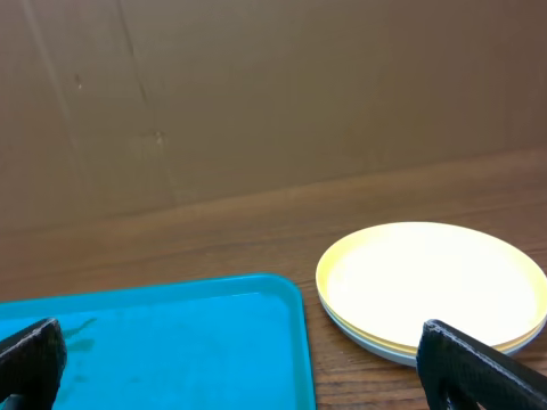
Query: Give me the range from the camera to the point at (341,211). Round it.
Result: 53 cm
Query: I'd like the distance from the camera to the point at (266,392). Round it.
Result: 28 cm
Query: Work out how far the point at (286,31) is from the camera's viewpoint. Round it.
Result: 53 cm
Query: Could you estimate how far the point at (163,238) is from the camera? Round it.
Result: 54 cm
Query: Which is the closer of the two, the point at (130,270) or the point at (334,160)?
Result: The point at (130,270)
